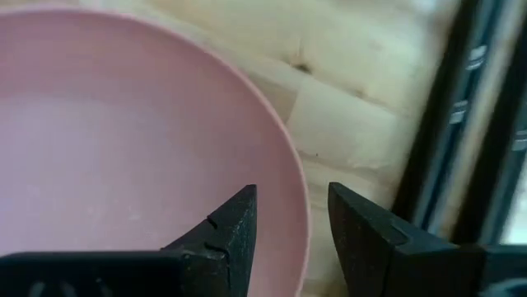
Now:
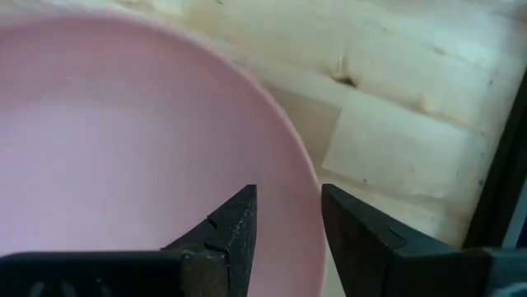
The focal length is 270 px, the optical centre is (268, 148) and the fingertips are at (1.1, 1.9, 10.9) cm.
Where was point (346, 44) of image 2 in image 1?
[303, 35]
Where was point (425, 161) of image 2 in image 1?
[365, 138]
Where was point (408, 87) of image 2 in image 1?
[353, 76]
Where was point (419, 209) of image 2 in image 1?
[360, 180]
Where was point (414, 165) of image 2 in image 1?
[357, 142]
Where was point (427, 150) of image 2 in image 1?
[367, 129]
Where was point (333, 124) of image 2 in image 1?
[291, 106]
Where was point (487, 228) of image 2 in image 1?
[409, 192]
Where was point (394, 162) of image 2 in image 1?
[341, 139]
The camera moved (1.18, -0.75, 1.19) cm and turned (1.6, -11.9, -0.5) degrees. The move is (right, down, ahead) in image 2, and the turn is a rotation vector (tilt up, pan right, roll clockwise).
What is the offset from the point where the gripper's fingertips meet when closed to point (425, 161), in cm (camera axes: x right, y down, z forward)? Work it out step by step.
Match in image 1: (365, 138)
Lens distortion: small
Corrected for the turn = (365, 138) rotated by (-1.6, 11.9, 0.5) degrees = (434, 146)
Shift in y = 146 − 161 = -15 px
Pixels from centre = 146 − 148 = -2 px
Depth = (focal length × move down − pixels from centre × move ahead) / shift = (270 × (-0.75) − (-2) × 1.19) / (-15) = (-202.5 − (-2.38)) / (-15) = -200.12 / (-15) = 13.3 cm
Right of the camera = (x − centre x) × depth / focal length = (425 − 268) × 13.3 / 270 = 7.7 cm
Down from the camera = (y − centre y) × depth / focal length = (161 − 148) × 13.3 / 270 = 0.6 cm
Offset = (right, down, depth) − fingertips = (7.7, 0.6, 13.3) − (1.1, 1.9, 10.9) = (6.6, -1.3, 2.4) cm
Would the fingertips close on that exact spot? no
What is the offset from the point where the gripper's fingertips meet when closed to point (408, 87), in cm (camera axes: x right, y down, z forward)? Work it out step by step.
Match in image 1: (353, 76)
Lens distortion: small, but the point shifts too little to triangulate reliably
Depth by eye ≈ 13.8 cm
Right of the camera = (x − centre x) × depth / focal length = (408 − 268) × 13.8 / 270 = 7.2 cm
Down from the camera = (y − centre y) × depth / focal length = (87 − 148) × 13.8 / 270 = -3.1 cm
Offset = (right, down, depth) − fingertips = (7.2, -3.1, 13.8) − (1.1, 1.9, 10.9) = (6.1, -5.0, 2.9) cm
Would the fingertips close on that exact spot? no
